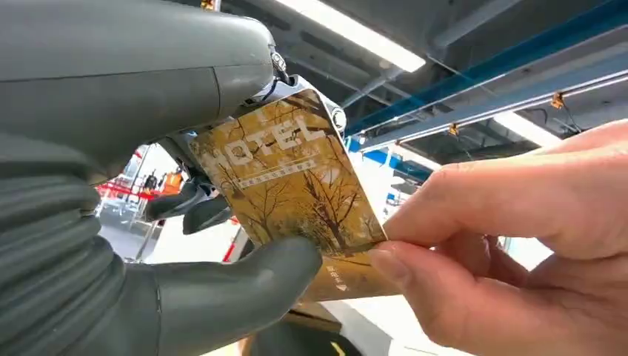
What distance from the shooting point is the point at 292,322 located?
590 millimetres

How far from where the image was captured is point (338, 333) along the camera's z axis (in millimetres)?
620
